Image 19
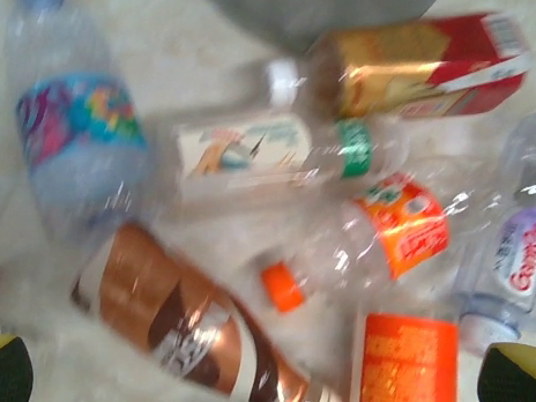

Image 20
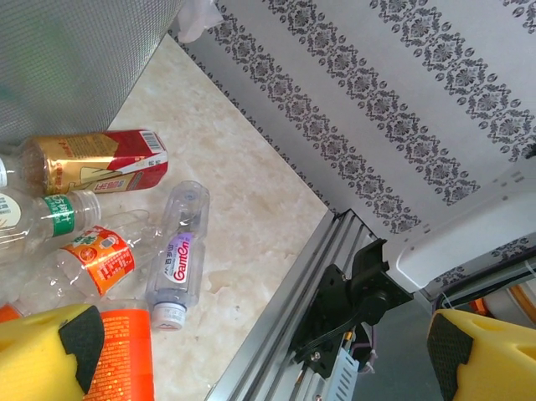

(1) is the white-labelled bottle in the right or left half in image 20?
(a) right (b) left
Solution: (b) left
